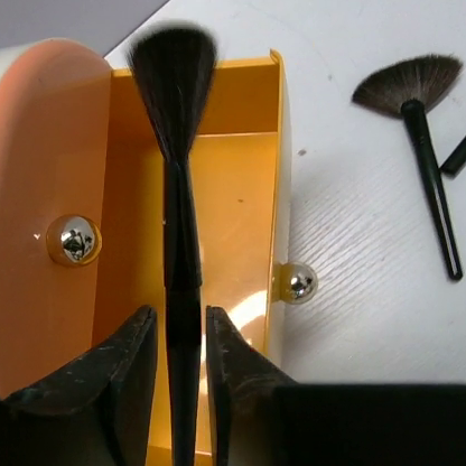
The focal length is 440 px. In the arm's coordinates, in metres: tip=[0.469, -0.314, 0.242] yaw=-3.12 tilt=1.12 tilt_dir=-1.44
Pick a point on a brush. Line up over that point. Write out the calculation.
Brush: pixel (404, 89)
Where the gripper would land: (180, 315)
Gap right in the image ≈ 0.131 m
Gap up in the image ≈ 0.205 m
Image right, in the arm's axes = (cos(yaw), sin(yaw)) = (cos(-3.12), sin(-3.12)) = (-1.000, -0.022)
Image up, in the arm's axes = (-sin(yaw), cos(yaw)) = (0.022, -1.000)
Move = gap right × image right + gap up × image up = 0.131 × (-1.000, -0.022) + 0.205 × (0.022, -1.000) = (-0.126, -0.208) m
Target = tip + move = (0.469, -0.314) + (-0.126, -0.208) = (0.343, -0.522) m
Length of the move = √((-0.126)² + (-0.208)²) = 0.243 m
Lined up to begin with (within 0.02 m)? 0.243 ≥ 0.02, so no
